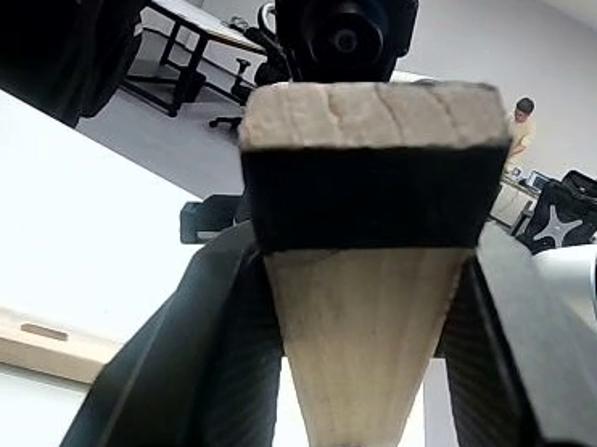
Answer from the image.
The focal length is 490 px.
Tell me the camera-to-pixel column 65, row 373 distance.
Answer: approx. 36.0 cm
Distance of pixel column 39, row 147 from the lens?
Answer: approx. 65.6 cm
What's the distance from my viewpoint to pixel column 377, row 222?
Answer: approx. 6.4 cm
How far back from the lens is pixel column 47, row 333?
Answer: approx. 36.5 cm
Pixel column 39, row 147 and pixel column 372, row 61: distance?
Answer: approx. 60.3 cm
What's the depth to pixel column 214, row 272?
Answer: approx. 7.4 cm
